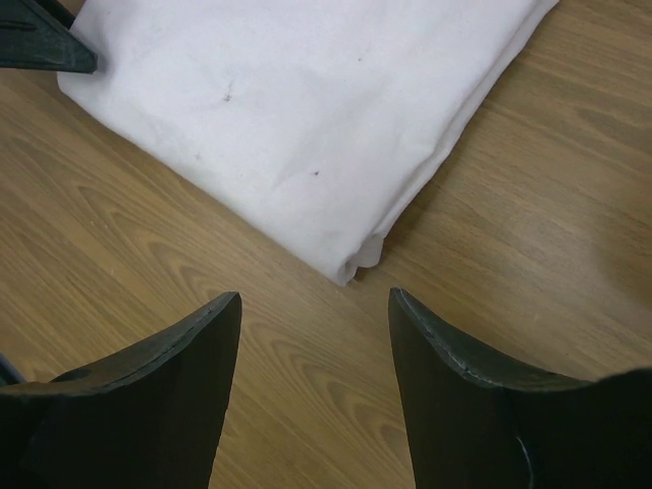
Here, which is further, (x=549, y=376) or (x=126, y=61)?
(x=126, y=61)

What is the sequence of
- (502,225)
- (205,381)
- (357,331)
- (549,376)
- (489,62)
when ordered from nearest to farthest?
1. (549,376)
2. (205,381)
3. (489,62)
4. (502,225)
5. (357,331)

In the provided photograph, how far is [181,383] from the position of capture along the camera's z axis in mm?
90

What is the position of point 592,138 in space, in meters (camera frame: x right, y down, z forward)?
(0.136, -0.056, 0.205)

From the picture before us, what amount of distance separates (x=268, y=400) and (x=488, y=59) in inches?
9.63

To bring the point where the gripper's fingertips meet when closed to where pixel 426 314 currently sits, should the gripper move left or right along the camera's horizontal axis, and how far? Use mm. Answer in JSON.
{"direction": "right", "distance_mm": 33}

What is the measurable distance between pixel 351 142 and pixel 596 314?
15.6cm

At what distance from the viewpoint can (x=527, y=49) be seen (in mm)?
215

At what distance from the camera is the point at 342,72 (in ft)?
0.736

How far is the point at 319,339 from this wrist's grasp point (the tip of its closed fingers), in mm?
119

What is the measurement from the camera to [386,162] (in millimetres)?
212

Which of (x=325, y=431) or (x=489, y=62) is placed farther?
(x=325, y=431)

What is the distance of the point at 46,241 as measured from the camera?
0.351 meters

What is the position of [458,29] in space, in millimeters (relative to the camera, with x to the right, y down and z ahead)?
(68, -113, 206)

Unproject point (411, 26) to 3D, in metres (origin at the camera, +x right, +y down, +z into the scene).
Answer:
(0.044, -0.118, 0.214)

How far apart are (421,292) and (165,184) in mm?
203

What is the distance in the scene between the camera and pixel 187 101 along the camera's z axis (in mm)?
250

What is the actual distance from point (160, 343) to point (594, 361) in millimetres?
212

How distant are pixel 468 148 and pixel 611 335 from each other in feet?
0.403

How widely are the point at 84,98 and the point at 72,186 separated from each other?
0.087 metres

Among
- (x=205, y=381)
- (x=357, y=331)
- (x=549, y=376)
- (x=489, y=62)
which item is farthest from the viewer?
(x=357, y=331)

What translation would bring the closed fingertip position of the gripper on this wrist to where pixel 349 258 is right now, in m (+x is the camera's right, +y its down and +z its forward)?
(0.017, -0.013, 0.072)

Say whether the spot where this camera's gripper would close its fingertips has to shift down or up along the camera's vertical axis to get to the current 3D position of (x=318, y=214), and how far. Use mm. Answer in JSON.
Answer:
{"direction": "up", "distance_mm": 37}

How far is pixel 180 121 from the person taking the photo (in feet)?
0.822

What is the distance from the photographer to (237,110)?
0.238 m

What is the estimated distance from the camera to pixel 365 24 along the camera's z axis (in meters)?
0.221

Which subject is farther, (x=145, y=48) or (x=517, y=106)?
(x=145, y=48)
